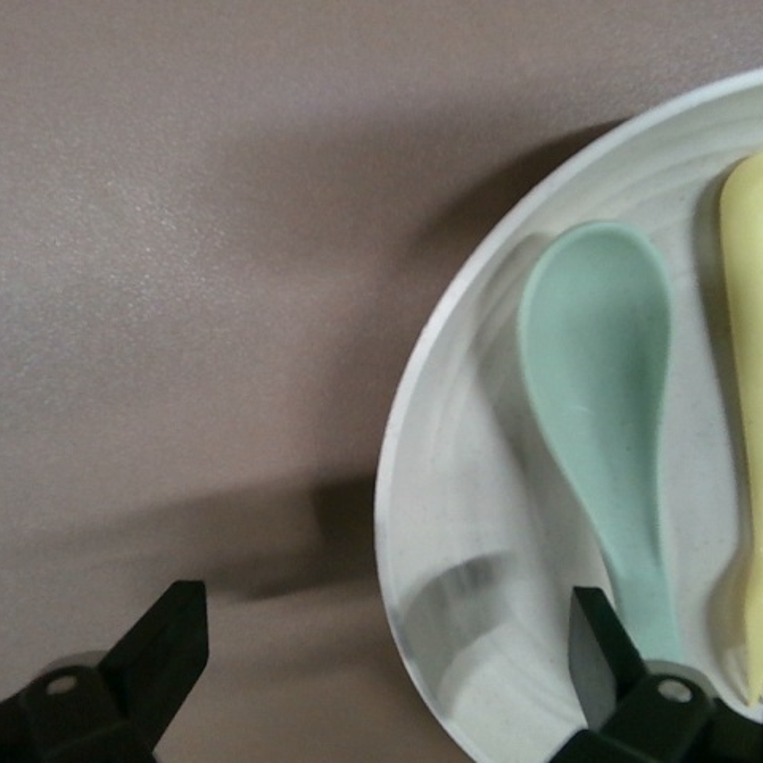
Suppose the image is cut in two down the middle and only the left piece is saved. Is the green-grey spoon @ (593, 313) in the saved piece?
no
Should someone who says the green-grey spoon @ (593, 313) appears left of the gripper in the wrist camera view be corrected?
yes
